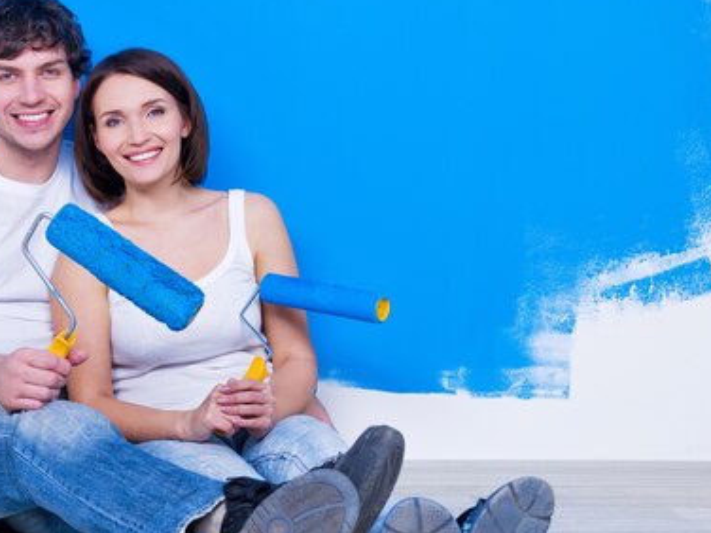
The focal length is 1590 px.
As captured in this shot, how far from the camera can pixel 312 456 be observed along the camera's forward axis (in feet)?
6.92

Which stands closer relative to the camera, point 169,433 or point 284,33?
point 169,433

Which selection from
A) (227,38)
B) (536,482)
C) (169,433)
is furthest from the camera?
(227,38)

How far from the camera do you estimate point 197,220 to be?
2.39 metres

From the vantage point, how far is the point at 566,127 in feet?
9.53

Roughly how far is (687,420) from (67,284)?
4.15 feet

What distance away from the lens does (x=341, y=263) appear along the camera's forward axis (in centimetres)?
287

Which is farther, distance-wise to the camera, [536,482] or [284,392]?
[284,392]

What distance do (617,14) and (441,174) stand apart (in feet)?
1.41

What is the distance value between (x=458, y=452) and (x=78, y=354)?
991mm

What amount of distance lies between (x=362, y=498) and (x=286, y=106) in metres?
1.31

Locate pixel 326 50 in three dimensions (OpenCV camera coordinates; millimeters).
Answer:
(-53, -387, 2852)

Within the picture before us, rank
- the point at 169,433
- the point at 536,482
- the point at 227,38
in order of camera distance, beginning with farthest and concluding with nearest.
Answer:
1. the point at 227,38
2. the point at 169,433
3. the point at 536,482

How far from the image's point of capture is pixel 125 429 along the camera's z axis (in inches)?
86.0

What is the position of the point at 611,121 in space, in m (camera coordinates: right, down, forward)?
(0.46, -0.26, 2.91)

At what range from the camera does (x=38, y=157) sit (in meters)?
2.47

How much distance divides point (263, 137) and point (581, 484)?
831mm

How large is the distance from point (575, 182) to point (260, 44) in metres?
0.62

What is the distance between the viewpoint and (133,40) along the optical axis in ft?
9.25

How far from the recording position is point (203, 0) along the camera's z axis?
283 cm

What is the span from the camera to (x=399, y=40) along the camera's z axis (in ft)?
9.40

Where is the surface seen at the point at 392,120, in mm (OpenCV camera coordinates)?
(66, -264, 2876)
